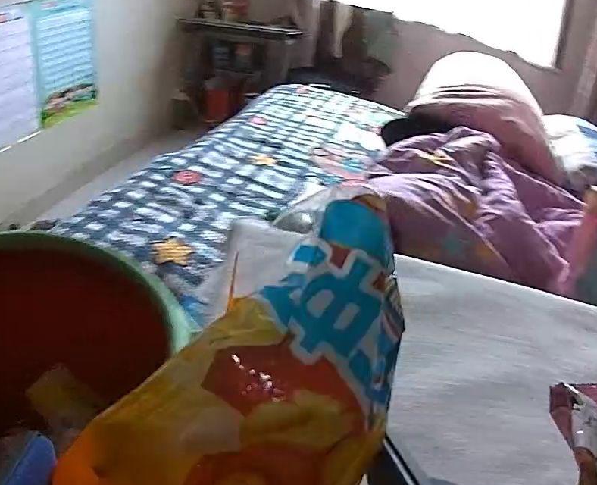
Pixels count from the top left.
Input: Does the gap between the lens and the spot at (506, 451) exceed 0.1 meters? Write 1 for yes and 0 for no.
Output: 1
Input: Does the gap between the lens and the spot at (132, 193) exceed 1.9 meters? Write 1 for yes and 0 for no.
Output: 0
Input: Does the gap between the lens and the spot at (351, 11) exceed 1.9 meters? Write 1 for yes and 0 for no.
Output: 1
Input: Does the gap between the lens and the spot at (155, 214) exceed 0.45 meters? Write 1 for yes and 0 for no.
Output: 1
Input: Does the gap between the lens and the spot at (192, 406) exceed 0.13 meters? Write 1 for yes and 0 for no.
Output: 0
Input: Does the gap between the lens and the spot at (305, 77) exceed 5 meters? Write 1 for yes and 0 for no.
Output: 0
